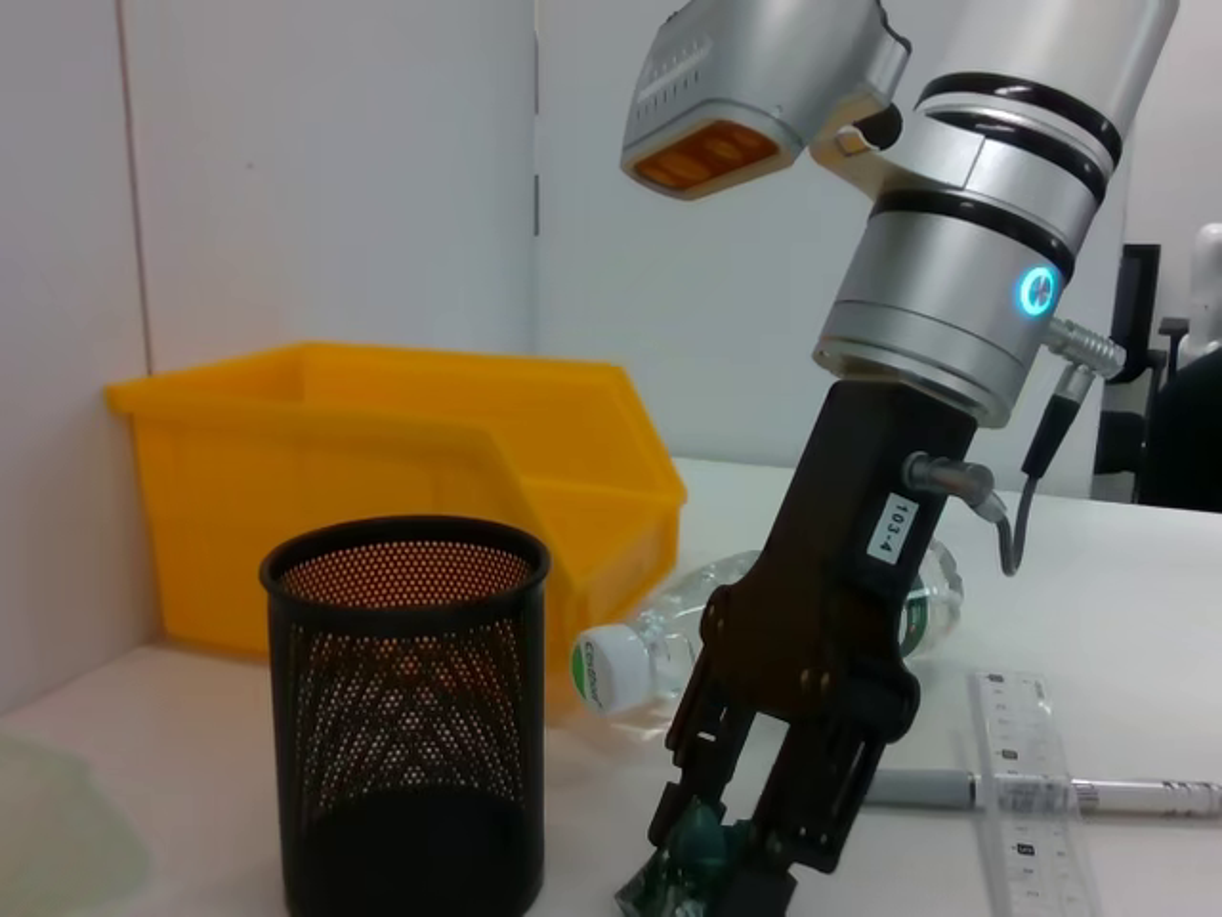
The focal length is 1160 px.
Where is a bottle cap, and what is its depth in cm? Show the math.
Location: (613, 669)
Opposite edges: (601, 626), (622, 712)
Span in pixels = sqrt((622 - 601)**2 + (712 - 626)**2) = 89 px
True span ~ 3.2 cm
Distance = focal length * true span / span in pixels = 1160 * 3.2 / 89 = 41.7 cm
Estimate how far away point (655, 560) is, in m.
0.539
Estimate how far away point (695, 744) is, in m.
0.331
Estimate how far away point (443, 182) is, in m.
0.745
